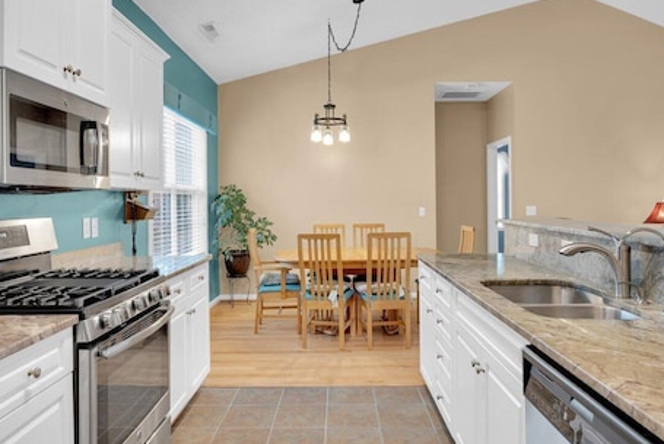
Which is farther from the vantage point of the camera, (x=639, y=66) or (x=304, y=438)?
(x=639, y=66)

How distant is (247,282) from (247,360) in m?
2.14

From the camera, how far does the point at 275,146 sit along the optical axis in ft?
18.3

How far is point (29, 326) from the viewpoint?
1.32 meters

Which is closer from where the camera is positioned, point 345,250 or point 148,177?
point 148,177

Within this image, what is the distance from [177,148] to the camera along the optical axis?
4.36m

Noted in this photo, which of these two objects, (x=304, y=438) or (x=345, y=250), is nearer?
(x=304, y=438)

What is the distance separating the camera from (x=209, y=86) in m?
5.20

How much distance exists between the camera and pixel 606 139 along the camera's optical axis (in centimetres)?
552

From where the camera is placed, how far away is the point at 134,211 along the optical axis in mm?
3066

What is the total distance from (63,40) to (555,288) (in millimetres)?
2358

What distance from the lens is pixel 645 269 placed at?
65.4 inches

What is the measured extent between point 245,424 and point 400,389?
3.44 feet

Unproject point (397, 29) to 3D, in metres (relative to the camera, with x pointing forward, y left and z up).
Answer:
(5.17, -0.78, 2.29)

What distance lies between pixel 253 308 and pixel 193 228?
3.87 feet

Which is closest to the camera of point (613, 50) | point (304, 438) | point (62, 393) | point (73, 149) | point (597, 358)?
point (597, 358)

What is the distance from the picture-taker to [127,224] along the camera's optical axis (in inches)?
124

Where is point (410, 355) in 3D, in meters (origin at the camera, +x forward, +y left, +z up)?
(3.68, -0.64, -1.08)

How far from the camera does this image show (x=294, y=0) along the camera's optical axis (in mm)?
3650

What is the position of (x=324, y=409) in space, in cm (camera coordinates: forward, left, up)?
(276, 5, -113)

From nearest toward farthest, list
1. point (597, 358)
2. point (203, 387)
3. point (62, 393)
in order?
point (597, 358) < point (62, 393) < point (203, 387)

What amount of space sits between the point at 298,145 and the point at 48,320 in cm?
441

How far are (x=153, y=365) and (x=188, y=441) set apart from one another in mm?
645
